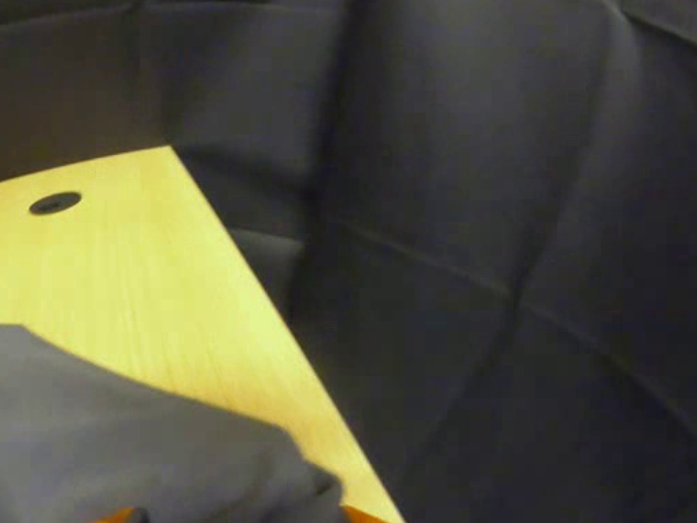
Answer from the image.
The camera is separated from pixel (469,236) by 42.0 cm.
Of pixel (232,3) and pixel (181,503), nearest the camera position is pixel (181,503).
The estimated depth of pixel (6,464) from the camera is 11.1 cm.
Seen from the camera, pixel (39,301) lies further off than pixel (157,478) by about 9.7 cm.
